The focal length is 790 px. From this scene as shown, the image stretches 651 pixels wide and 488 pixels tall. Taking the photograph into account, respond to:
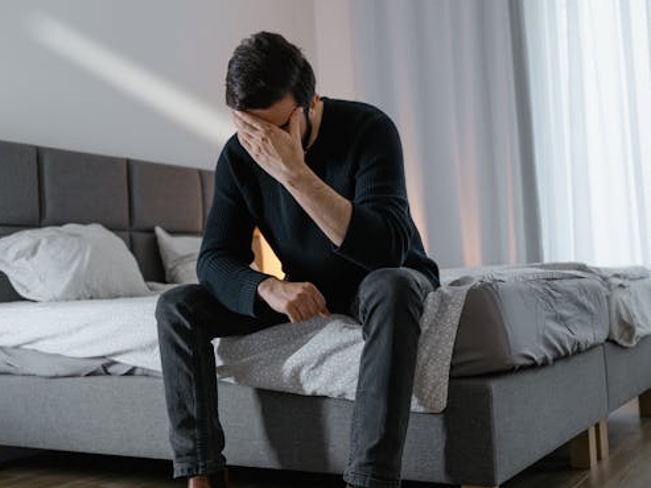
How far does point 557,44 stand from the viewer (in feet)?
12.9

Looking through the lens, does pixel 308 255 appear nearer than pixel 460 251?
Yes

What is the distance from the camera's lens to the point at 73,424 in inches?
89.7

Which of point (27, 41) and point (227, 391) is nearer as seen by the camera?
point (227, 391)

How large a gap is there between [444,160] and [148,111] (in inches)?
62.6

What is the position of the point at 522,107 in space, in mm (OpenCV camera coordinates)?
(1024, -711, 4086)

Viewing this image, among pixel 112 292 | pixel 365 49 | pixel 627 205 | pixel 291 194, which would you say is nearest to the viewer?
pixel 291 194

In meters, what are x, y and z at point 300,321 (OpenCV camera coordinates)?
(-0.05, 0.16, 1.65)

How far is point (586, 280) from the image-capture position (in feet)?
7.24

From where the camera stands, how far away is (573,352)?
2.00 meters

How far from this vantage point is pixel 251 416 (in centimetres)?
190

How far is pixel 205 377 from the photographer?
1711 millimetres

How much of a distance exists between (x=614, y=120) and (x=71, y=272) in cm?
257

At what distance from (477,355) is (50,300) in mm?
1586

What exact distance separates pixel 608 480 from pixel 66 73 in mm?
2519

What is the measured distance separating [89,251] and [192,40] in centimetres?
160

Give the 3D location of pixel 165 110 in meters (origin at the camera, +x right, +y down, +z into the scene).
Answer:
(-0.75, -0.63, 3.75)

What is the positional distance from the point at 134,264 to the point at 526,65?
2.31m

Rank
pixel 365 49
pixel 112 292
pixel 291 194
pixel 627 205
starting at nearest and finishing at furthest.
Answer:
1. pixel 291 194
2. pixel 112 292
3. pixel 627 205
4. pixel 365 49

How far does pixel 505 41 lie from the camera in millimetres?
4085

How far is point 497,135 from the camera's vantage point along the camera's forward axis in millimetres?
4093

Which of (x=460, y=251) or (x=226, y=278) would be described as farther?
(x=460, y=251)

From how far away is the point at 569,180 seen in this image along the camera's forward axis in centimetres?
386
